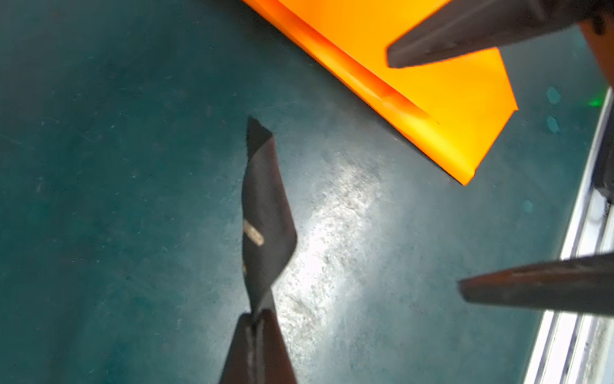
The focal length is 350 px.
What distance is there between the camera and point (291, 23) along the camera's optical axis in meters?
0.23

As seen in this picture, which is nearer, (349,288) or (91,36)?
(91,36)

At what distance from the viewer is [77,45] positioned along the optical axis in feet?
0.63

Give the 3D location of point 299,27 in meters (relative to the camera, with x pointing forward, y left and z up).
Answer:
(0.236, 0.005, 0.109)

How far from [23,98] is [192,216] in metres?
0.12

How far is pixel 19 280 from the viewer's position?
18.7 centimetres

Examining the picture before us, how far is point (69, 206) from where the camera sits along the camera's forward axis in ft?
0.64

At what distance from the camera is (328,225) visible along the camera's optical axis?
277 mm

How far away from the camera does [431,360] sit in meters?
0.33

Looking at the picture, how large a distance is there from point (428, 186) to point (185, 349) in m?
0.22

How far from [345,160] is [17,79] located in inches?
8.95

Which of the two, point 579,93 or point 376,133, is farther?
point 579,93

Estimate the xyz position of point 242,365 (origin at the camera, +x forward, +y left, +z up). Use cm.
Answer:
(7.8, 1.4, -3.3)

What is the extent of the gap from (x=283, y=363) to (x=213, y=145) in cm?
17.7

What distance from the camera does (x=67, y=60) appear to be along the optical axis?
0.621 ft

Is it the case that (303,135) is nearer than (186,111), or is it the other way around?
(186,111)

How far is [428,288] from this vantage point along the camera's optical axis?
32.1 centimetres
